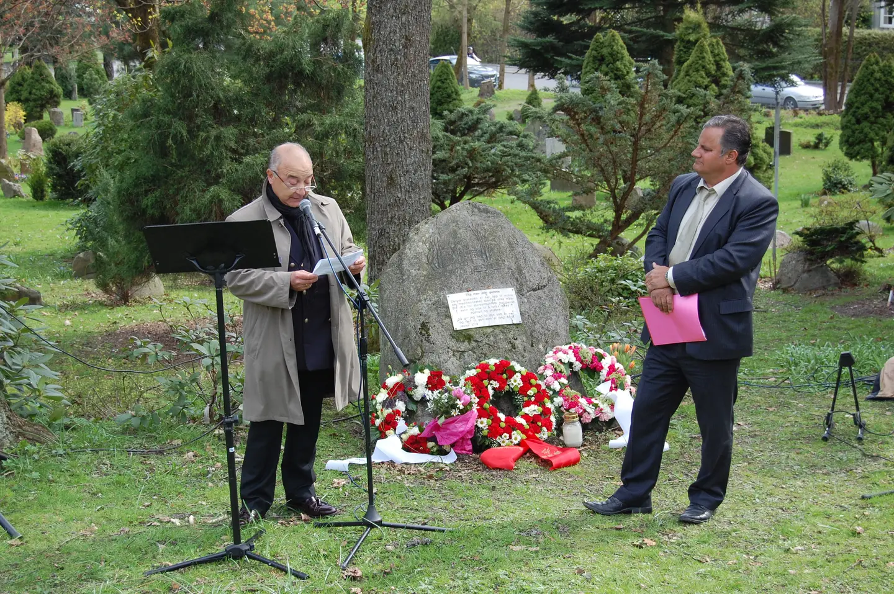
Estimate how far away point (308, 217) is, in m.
3.924
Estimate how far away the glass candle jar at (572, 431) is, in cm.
602.7
